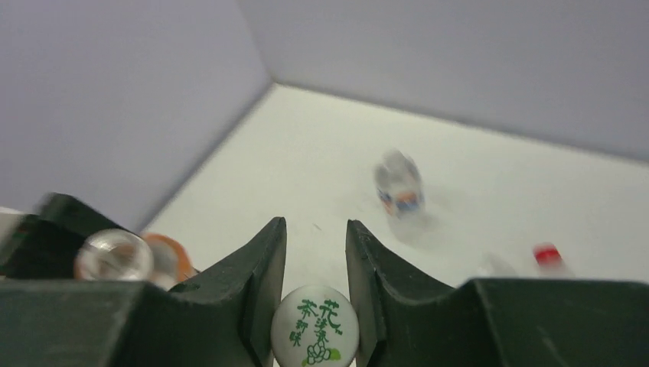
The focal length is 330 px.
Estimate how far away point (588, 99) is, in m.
0.538
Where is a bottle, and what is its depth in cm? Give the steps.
Location: (397, 179)
Edges: (381, 200), (422, 190)
Span in pixels = √((422 - 381)² + (200 - 190)²) = 42 px
Physical span ≈ 6.4 cm
Depth = focal length · physical span / span in pixels = 330 · 6.4 / 42 = 50.3 cm
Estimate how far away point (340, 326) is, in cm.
10.6
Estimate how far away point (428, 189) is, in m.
0.664
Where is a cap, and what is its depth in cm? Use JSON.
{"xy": [314, 328], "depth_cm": 10.5}
